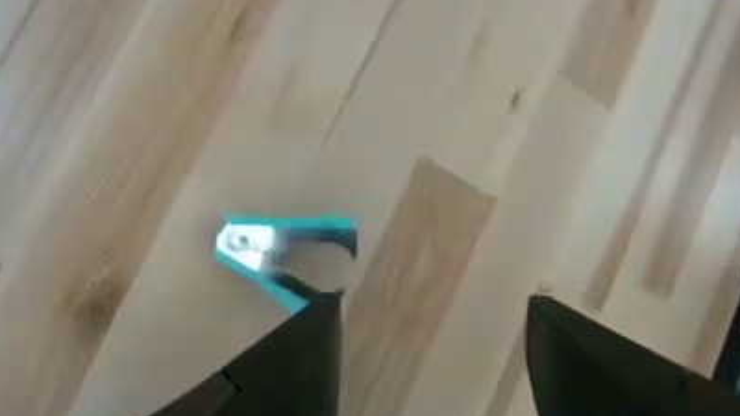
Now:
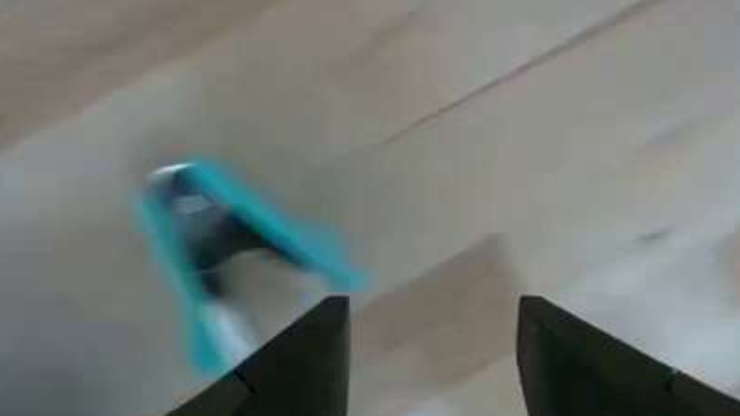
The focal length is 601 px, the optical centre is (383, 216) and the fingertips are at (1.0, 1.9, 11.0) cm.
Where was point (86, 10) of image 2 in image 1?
[131, 179]
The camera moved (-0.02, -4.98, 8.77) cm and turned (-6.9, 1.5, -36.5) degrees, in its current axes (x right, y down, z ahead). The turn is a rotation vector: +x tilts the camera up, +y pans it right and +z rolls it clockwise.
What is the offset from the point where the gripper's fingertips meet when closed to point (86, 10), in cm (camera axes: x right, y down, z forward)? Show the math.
Match in image 1: (131, 179)
Lens distortion: small
Without the rotation = (131, 179) rotated by (6.9, -1.5, 36.5) degrees = (203, -45)
Parallax in x = 203 - 86 = 117 px
Pixels from centre = 203 - 383 = -180 px
Depth = (focal length * move right - pixels from centre * move ahead) / parallax = (601 * (-0.02) - (-180) * 8.77) / 117 = (-12.02 - (-1578.6)) / 117 = 1566.58 / 117 = 13.4 cm
Right of the camera = (x - centre x) * depth / focal length = (86 - 383) * 13.4 / 601 = -6.6 cm
Down from the camera = (y - centre y) * depth / focal length = (10 - 216) * 13.4 / 601 = -4.6 cm
From the fingertips = (right, down, depth) - fingertips = (-6.6, -4.6, 13.4) - (1.0, 1.9, 11.0) = (-7.6, -6.5, 2.4) cm
Between the fingers? no
